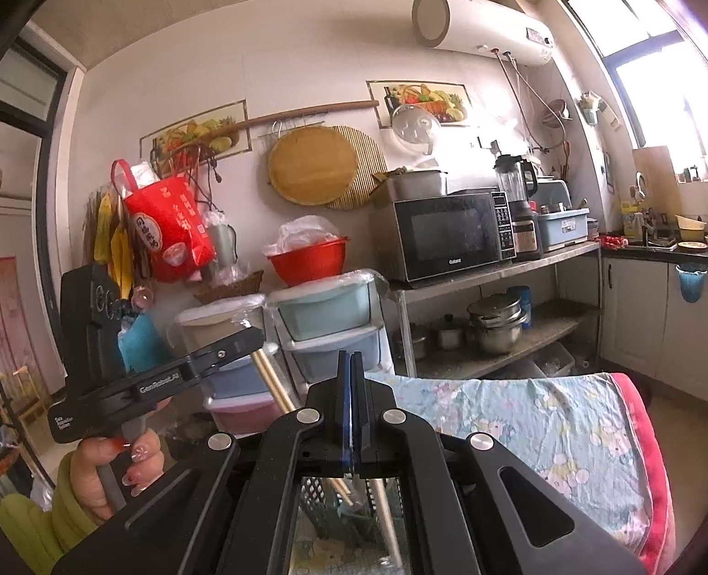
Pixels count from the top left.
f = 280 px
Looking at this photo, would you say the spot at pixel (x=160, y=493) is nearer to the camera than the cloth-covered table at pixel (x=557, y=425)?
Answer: Yes.
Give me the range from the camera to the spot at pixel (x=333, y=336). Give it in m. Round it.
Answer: 0.87m.
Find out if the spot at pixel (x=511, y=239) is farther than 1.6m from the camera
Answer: No.
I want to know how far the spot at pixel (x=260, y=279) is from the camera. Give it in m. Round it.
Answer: 0.94m.
